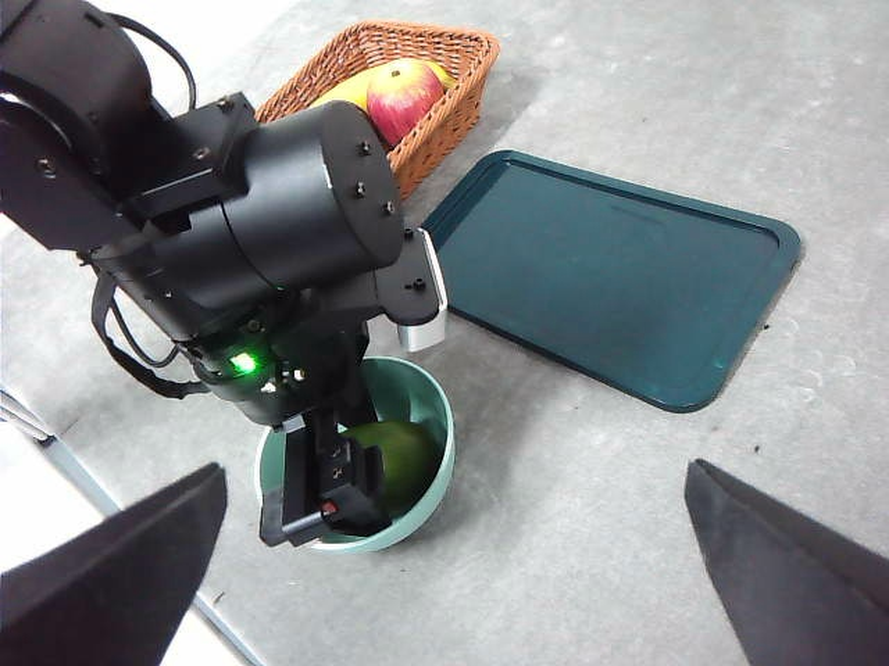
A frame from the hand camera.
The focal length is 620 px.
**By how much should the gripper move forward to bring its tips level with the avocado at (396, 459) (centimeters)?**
About 19.8 centimeters.

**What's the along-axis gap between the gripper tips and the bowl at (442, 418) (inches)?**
About 8.8 inches.

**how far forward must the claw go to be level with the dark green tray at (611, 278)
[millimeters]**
About 327 millimeters.

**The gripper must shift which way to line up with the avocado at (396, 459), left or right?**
Left.

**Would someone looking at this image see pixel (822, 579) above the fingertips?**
No.

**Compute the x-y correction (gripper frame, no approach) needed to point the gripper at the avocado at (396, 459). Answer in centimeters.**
Left 3.4 centimeters and down 12.3 centimeters.

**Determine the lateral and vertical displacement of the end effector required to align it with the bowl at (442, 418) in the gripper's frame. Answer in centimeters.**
Left 0.8 centimeters and down 11.1 centimeters.

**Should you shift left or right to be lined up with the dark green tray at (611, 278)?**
Right.

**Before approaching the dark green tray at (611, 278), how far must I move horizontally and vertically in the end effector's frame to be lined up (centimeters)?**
Right 11.2 centimeters and down 5.5 centimeters.

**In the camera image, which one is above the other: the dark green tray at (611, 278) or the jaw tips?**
The dark green tray at (611, 278).

